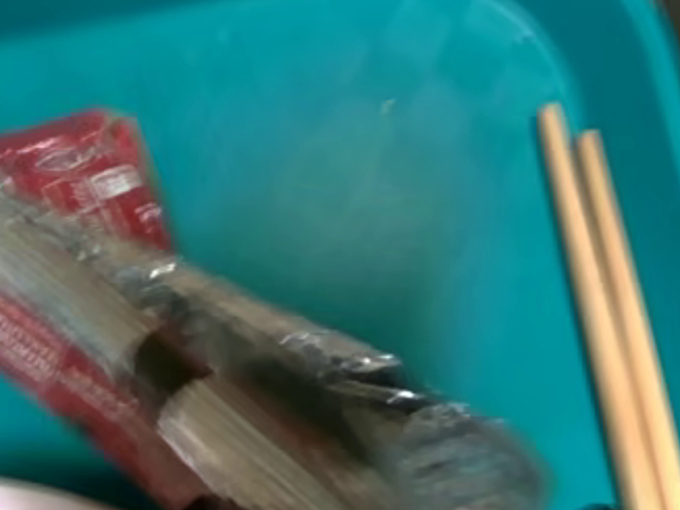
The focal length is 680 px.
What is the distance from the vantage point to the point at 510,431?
135mm

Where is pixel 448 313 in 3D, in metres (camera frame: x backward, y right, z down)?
(-0.137, 0.023, 0.012)

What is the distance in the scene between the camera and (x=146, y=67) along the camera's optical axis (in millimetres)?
140

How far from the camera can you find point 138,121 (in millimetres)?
139

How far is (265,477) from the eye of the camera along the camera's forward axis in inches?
3.43

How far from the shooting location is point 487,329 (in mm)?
138

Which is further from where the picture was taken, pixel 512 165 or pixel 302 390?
pixel 512 165

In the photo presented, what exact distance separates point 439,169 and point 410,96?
1.6 cm

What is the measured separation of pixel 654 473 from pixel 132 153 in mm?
122

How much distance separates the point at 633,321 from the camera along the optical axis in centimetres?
13.3

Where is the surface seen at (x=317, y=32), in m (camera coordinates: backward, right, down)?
(-0.142, -0.004, -0.045)

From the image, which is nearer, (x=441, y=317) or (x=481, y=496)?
(x=481, y=496)

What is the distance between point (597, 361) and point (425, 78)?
69 mm

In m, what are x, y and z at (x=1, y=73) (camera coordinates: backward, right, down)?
(-0.138, -0.065, -0.035)

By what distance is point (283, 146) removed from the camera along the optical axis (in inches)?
5.49

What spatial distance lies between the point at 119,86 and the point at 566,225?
9.4cm

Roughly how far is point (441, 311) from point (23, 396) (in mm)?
82

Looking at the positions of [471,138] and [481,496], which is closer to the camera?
[481,496]

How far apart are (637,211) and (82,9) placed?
11.7 centimetres

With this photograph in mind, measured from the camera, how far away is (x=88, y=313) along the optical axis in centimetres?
10.5

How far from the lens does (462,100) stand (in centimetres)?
14.2
